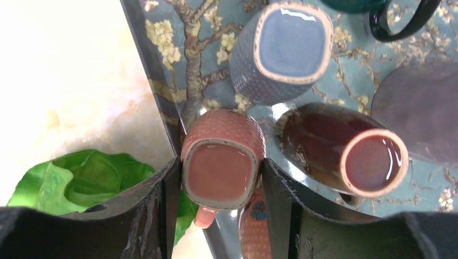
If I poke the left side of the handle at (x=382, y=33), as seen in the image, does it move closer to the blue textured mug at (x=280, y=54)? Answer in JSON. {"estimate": "no"}
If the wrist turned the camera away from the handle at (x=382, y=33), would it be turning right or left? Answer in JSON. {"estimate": "left"}
